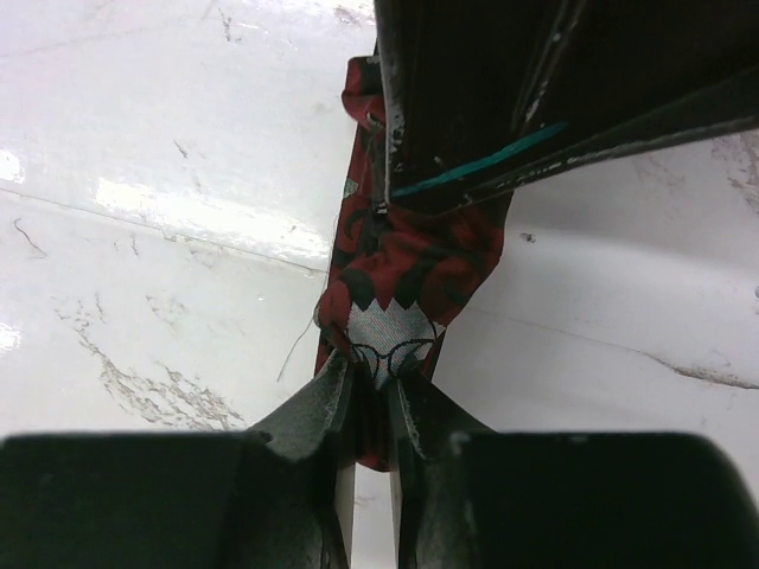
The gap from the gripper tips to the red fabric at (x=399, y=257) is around 0.047 m.
